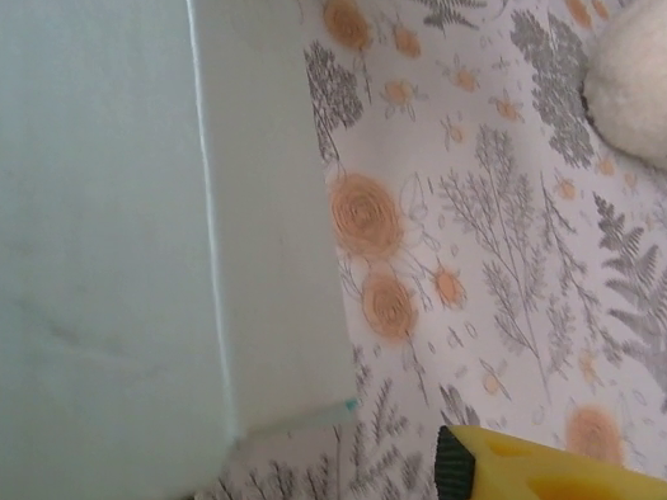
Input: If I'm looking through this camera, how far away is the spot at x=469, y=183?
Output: 10.6 inches
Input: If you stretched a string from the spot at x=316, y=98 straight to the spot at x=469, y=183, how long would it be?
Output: 3.8 inches
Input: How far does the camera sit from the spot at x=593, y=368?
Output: 10.9 inches
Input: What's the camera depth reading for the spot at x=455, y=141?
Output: 10.8 inches
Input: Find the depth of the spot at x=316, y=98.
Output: 9.1 inches
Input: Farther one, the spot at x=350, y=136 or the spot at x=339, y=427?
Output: The spot at x=350, y=136
